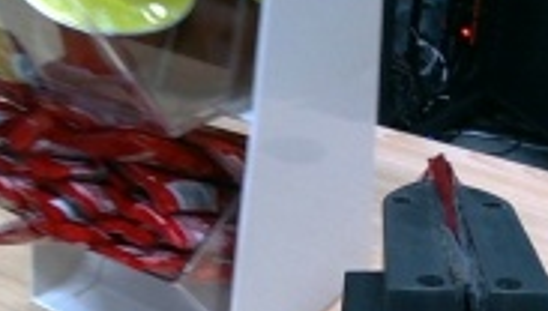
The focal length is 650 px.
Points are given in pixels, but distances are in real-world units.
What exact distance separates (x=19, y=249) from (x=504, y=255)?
381 millimetres

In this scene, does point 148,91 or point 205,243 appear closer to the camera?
point 148,91

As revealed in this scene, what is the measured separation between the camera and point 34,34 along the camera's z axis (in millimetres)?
236

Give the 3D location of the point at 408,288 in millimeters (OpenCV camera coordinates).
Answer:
(17, 16, 78)

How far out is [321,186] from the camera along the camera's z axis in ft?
1.019

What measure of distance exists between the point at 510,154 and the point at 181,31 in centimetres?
173.8

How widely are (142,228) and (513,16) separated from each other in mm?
1744

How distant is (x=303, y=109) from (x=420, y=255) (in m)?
0.198

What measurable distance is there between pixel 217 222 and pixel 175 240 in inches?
0.76

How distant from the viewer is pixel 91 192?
27.0cm

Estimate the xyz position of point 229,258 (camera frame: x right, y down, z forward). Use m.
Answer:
(-0.018, 0.044, 0.278)

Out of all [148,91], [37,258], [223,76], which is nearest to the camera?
[148,91]

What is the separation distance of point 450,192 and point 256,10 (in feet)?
0.515

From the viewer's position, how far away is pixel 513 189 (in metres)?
0.455

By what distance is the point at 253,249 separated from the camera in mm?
278

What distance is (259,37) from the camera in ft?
0.855

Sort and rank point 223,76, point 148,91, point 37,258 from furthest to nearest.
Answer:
point 37,258 > point 223,76 > point 148,91

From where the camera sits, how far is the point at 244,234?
270 mm

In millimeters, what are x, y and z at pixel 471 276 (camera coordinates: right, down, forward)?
(26, 16, 83)

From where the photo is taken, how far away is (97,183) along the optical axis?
11.04 inches

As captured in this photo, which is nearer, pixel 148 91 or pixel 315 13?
pixel 148 91

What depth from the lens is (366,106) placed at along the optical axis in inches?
12.75
